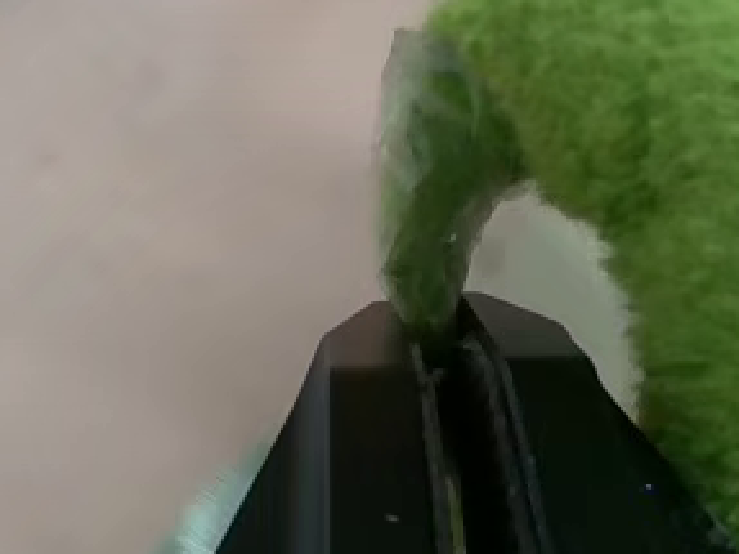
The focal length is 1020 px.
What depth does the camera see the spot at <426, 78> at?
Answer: Somewhere near 7.4 centimeters.
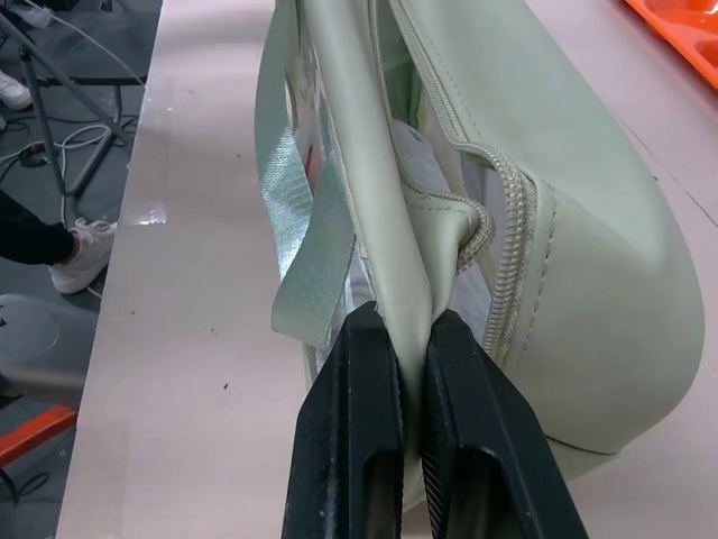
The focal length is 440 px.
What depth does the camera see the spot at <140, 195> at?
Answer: Somewhere near 30.6 centimeters.
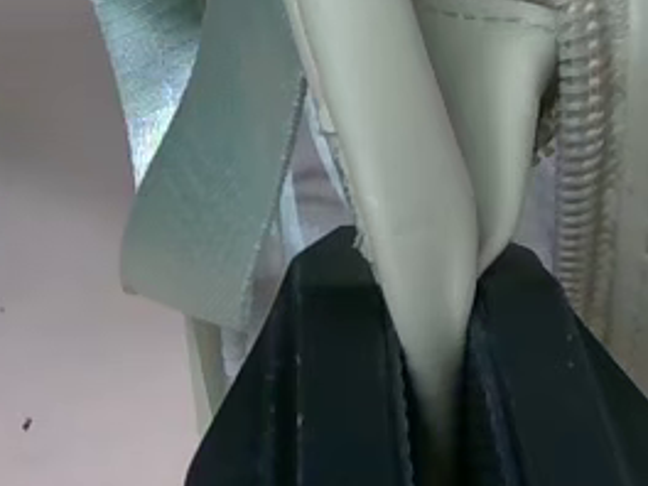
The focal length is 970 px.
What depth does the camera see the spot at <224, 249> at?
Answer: Somewhere near 13.5 centimeters.
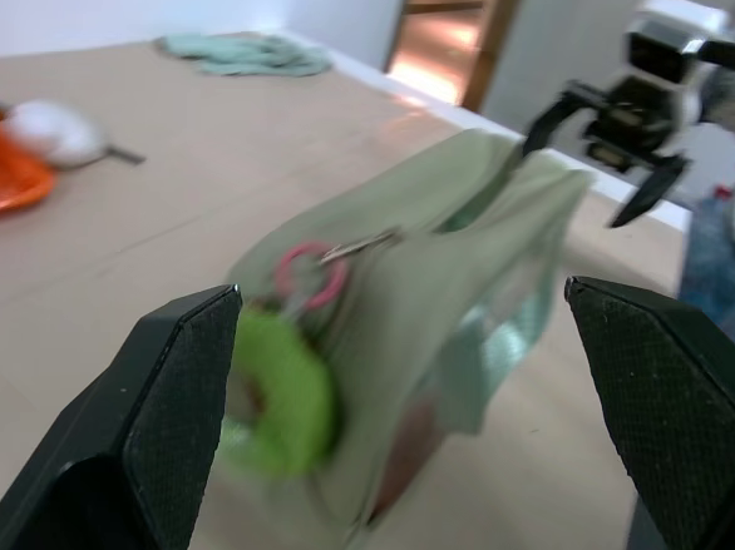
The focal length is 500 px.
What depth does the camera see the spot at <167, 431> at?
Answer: Somewhere near 6.7 centimeters.
